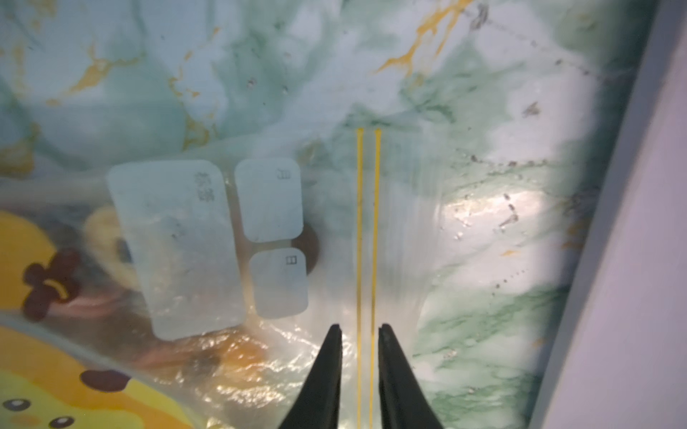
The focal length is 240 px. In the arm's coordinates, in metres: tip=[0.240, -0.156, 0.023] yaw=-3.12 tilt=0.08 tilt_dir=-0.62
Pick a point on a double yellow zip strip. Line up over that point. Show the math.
Double yellow zip strip: pixel (361, 131)
Where the gripper would land: (356, 313)
Gap right in the image ≈ 0.002 m
Gap up in the image ≈ 0.072 m
Image right, in the arm's axes = (cos(yaw), sin(yaw)) = (cos(-3.12), sin(-3.12)) = (-1.000, -0.022)
Image up, in the arm's axes = (-sin(yaw), cos(yaw)) = (0.022, -1.000)
Move = gap right × image right + gap up × image up = 0.002 × (-1.000, -0.022) + 0.072 × (0.022, -1.000) = (0.000, -0.072) m
New position = tip + move = (0.240, -0.156) + (0.000, -0.072) = (0.240, -0.228) m
Length of the move = √(0.000² + (-0.072)²) = 0.072 m
Lined up before moving (within 0.02 m)? 0.072 ≥ 0.02, so no
